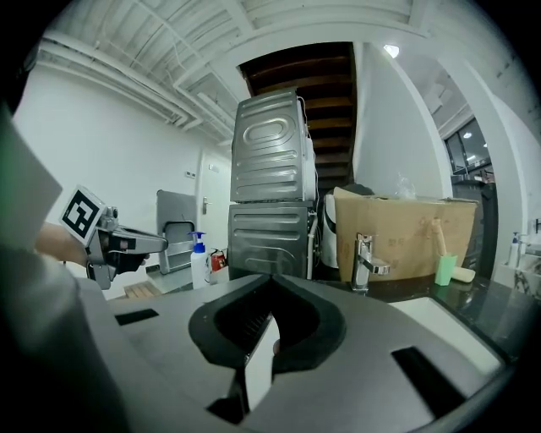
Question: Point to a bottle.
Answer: x=199, y=260

